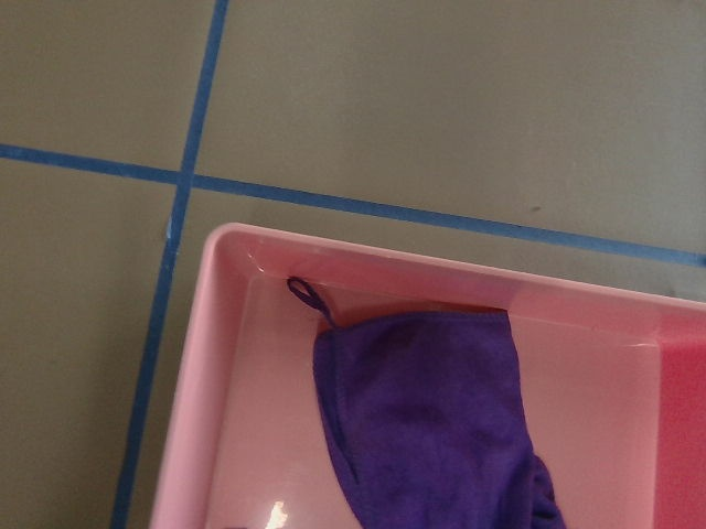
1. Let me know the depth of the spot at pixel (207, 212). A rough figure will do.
Roughly 37 cm.
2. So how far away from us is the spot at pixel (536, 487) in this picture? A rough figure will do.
Roughly 35 cm.
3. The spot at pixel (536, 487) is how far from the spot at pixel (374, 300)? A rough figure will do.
Roughly 17 cm.
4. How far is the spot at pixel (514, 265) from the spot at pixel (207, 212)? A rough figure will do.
Roughly 23 cm.
